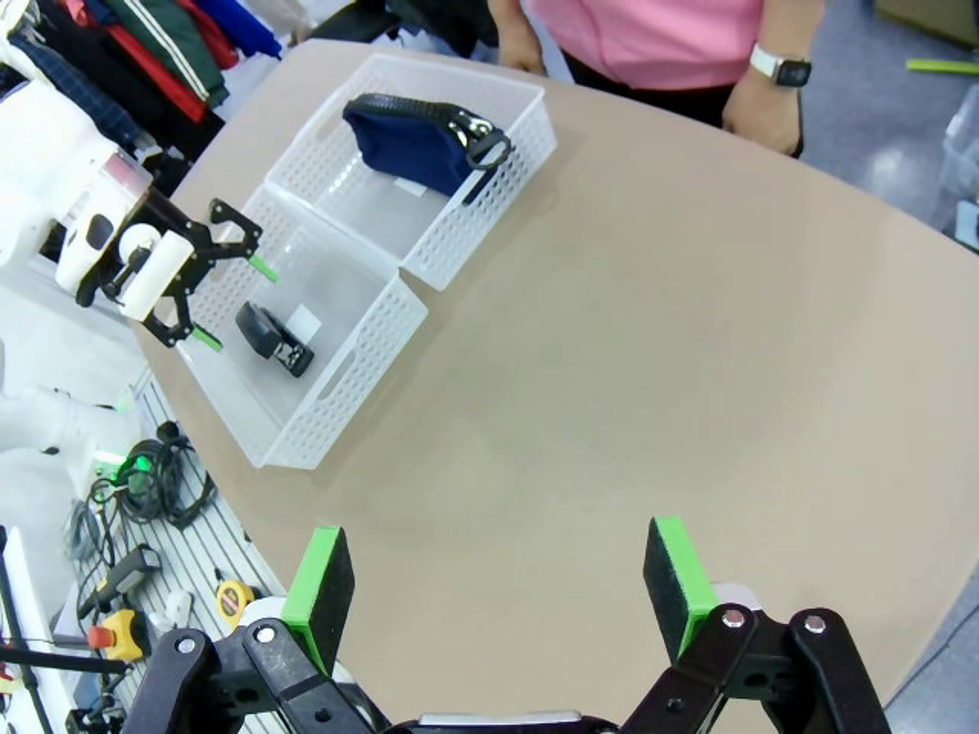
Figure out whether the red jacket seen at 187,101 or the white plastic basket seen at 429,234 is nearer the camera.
The white plastic basket.
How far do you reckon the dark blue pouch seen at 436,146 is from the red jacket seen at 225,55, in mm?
1665 millimetres.
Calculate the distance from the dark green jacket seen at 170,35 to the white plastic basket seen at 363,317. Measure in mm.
1605 millimetres.
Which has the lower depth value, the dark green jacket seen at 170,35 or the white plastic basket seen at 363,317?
The white plastic basket.
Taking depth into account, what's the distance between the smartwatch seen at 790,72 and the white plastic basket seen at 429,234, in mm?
395 millimetres.
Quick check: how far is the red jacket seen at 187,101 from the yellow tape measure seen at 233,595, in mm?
1609 millimetres.
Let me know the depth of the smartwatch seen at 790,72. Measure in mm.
439 millimetres.
